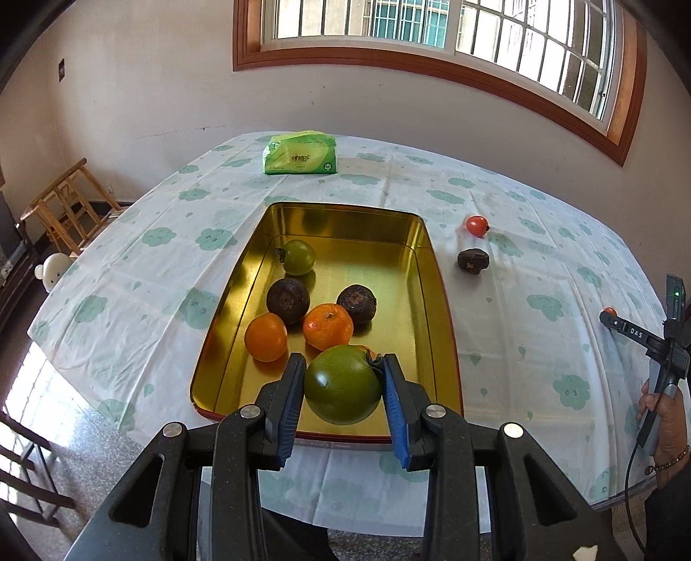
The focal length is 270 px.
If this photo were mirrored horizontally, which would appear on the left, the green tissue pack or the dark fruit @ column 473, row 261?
the dark fruit
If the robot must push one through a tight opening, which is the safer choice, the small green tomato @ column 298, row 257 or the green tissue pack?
the small green tomato
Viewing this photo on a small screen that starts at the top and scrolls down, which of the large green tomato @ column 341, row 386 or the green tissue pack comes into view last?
the large green tomato
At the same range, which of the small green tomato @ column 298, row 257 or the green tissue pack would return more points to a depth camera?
the green tissue pack
